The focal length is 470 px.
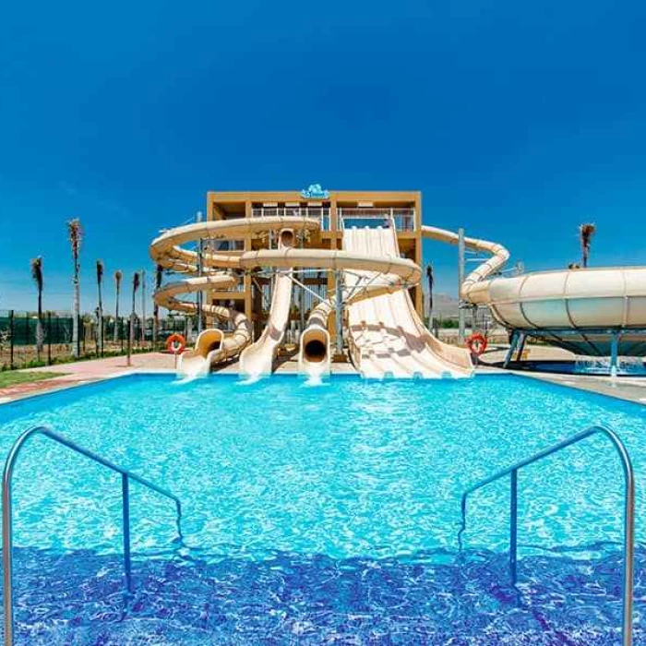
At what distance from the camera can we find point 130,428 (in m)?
8.09

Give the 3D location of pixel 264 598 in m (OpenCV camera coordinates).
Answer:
(-0.37, 1.75, 2.97)

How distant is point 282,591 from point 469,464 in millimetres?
3606

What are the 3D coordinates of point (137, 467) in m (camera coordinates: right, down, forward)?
(-2.35, 1.83, 5.93)

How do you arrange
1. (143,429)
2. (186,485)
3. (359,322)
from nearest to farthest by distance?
1. (186,485)
2. (143,429)
3. (359,322)

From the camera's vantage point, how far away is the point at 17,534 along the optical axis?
13.0 ft

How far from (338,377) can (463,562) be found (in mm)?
9811

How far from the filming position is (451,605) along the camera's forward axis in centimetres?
289

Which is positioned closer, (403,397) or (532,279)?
(403,397)

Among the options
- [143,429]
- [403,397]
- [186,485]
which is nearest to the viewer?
[186,485]

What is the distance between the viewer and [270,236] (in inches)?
737

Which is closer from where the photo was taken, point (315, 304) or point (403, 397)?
point (403, 397)

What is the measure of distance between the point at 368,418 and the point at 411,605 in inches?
230

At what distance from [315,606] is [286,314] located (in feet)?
46.1

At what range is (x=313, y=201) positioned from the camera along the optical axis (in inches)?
997

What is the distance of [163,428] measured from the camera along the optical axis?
8.02 m

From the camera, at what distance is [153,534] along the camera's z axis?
13.1 ft

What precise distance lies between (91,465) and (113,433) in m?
1.79

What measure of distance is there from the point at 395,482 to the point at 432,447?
1.71 metres

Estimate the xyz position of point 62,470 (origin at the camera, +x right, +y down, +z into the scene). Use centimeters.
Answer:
(-323, 182, 580)

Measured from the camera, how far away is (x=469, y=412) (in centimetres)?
943

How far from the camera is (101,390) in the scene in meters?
11.7

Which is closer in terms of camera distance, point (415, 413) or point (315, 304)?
point (415, 413)
